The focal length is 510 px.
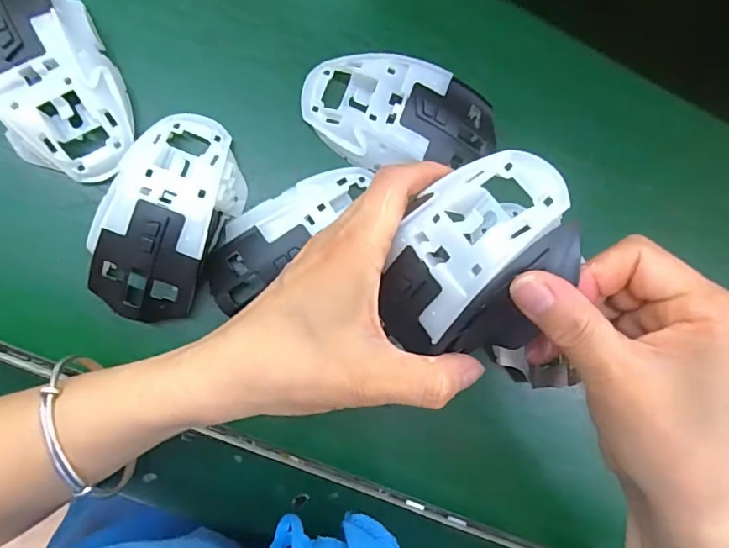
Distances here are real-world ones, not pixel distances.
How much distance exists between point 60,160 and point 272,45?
0.446 ft

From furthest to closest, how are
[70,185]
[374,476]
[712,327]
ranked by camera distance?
[374,476] → [70,185] → [712,327]

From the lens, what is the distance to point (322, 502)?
308 millimetres

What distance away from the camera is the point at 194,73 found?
0.983 feet

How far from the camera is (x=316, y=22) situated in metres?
0.314

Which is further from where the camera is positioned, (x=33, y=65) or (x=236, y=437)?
(x=236, y=437)

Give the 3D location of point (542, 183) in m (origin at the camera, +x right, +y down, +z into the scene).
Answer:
(0.073, -0.037, 0.209)

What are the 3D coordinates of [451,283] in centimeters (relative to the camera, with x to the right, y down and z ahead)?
(3.5, 0.4, 20.4)

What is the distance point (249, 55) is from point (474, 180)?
6.65 inches

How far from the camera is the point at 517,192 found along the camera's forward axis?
0.692ft

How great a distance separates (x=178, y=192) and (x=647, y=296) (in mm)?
226

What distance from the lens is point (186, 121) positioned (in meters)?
0.290

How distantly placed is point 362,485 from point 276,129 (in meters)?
0.223

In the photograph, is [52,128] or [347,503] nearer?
[52,128]

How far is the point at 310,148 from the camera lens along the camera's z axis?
0.305 meters

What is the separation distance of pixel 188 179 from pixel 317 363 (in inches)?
5.41

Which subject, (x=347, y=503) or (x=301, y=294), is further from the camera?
(x=347, y=503)

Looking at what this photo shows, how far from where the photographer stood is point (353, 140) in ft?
0.947

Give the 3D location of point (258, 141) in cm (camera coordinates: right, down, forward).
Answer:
(-6.3, -7.8, 30.2)

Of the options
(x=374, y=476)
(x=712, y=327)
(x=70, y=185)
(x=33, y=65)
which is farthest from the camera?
(x=374, y=476)

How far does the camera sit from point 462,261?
8.09 inches

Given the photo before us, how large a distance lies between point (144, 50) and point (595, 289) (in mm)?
274

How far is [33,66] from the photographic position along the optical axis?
252 mm
